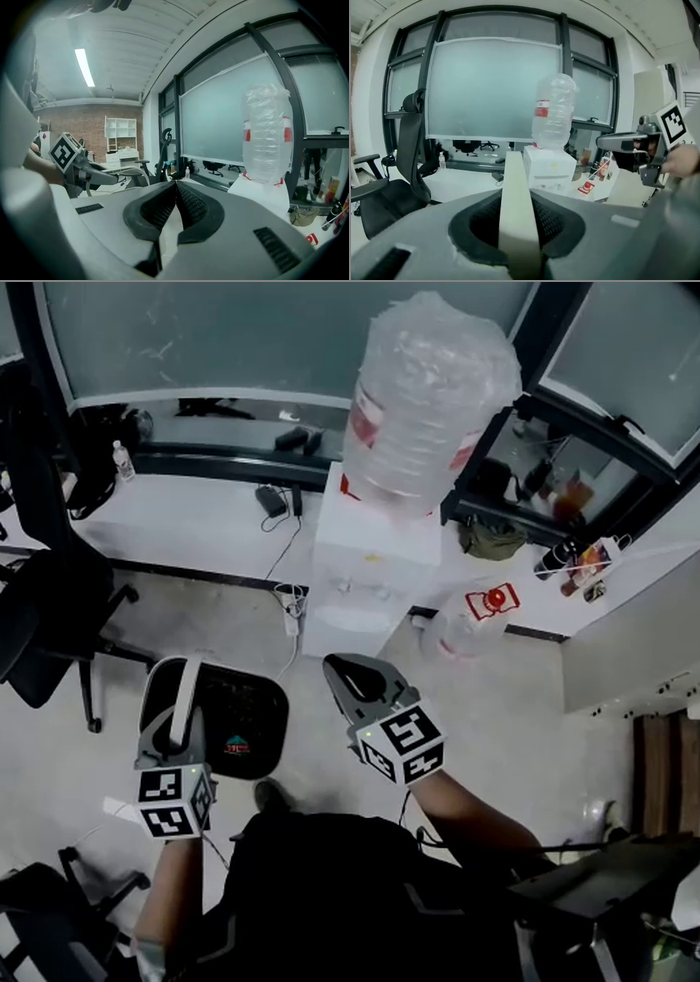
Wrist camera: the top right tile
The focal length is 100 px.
Prompt: what depth is point (521, 86) at
In cm, please. Tell me briefly.
Response: I'd say 104.8 cm.

Prompt: Report the depth value at point (479, 155). In cm, please. Tell me briefly.
Response: Roughly 126.2 cm.

Prompt: Find out if point (462, 73) is farther than 200 cm from the camera
True or false?
Response: False.

Prompt: What is the depth value of point (516, 99)? In cm, please. Tell me briefly.
Response: It's 107.8 cm away.

Prompt: Guess how far point (577, 155) is from the lens. In cm, please. Tell me briefly.
Response: Roughly 139.8 cm.

Prompt: Range to point (470, 85)? In cm, please. Tell me briefly.
Response: It's roughly 95.1 cm from the lens.

